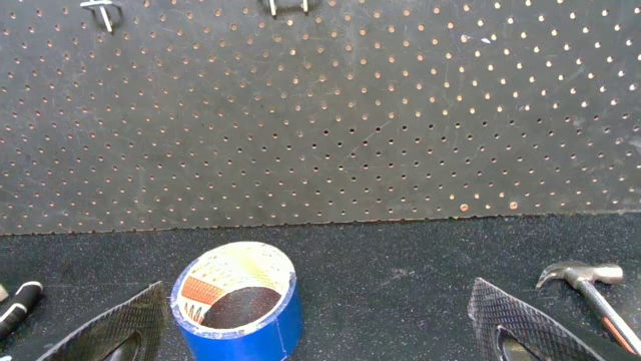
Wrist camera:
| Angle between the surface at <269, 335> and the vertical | 2 degrees |
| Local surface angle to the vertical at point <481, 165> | 5 degrees |
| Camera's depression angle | 30 degrees |
